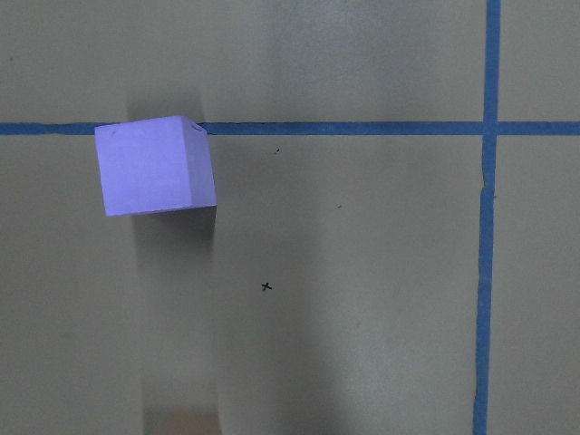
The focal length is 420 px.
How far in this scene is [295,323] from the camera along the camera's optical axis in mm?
328

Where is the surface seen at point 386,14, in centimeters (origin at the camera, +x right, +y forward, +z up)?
(7.1, 31.3, 15.0)

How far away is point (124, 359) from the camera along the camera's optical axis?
340 millimetres

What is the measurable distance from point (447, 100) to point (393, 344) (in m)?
0.189

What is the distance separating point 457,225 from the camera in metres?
0.315

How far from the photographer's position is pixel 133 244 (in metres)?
0.335

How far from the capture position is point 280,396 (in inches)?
13.03

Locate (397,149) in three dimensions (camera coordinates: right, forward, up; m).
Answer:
(0.080, 0.316, 0.051)

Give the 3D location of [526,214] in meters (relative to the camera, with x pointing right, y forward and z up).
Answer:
(0.174, 0.310, 0.001)

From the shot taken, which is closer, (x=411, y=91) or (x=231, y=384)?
(x=411, y=91)

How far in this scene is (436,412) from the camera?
0.322 m

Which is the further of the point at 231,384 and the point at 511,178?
the point at 231,384

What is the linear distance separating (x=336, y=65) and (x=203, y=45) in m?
0.104

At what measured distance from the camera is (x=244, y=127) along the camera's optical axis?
325mm

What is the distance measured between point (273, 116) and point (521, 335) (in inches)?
9.86

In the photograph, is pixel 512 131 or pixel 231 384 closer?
pixel 512 131

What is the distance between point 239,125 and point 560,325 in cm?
28.5

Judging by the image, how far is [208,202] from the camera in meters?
0.311

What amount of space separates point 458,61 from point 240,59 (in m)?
0.163

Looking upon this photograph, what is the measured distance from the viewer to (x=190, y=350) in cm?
33.5

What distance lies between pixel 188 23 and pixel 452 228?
256 millimetres
